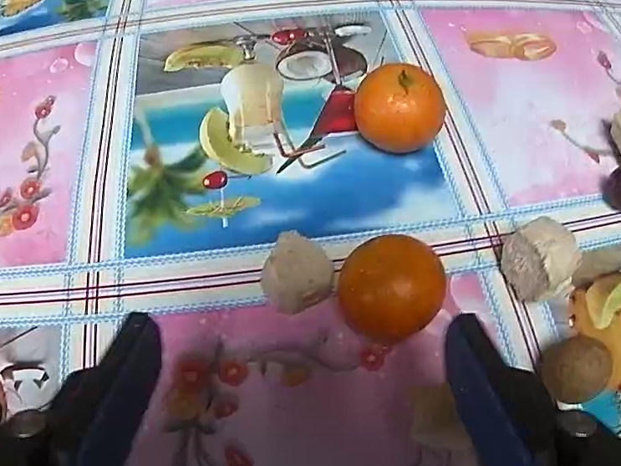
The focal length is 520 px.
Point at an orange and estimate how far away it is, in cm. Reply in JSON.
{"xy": [389, 285], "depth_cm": 14.3}
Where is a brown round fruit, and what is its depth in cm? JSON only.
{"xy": [575, 369], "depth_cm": 13.4}
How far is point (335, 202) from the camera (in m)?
0.190
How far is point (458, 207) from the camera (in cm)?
18.9
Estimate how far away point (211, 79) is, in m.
0.227
